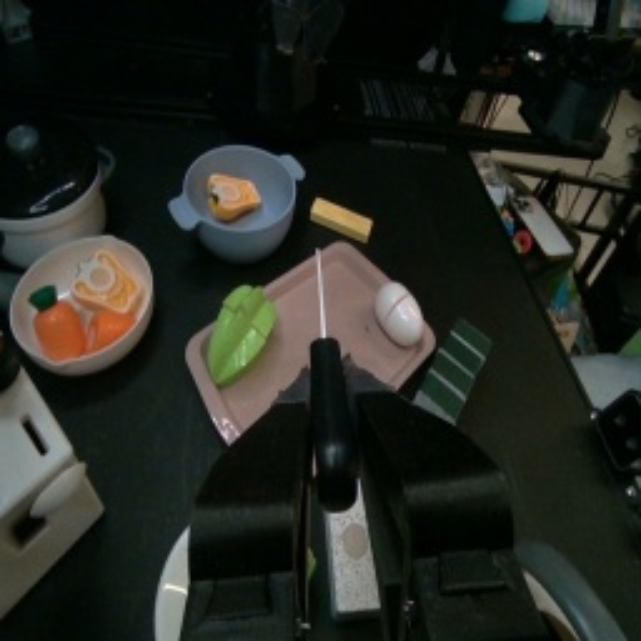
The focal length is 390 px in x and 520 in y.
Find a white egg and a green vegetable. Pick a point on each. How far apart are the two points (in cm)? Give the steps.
White egg: pixel (399, 314), depth ≈ 38.0 cm
Green vegetable: pixel (246, 321), depth ≈ 34.6 cm
Gap in the image plane ≈ 14.1 cm
Depth gap = 38.0 - 34.6 = 3.4 cm
Distance = √(gap in the image plane² + depth gap²) = √(14.1² + 3.4²) = 14.5 cm
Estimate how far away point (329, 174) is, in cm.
54.7
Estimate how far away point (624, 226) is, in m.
1.41
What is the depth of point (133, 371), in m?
0.35
